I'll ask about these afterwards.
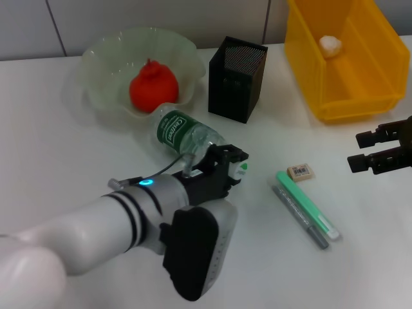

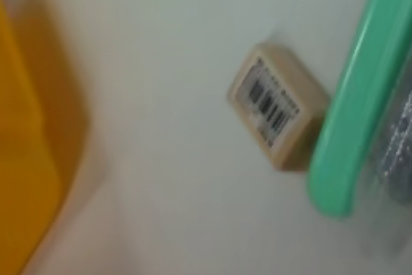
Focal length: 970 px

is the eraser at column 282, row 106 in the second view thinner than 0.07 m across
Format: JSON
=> {"result": true}
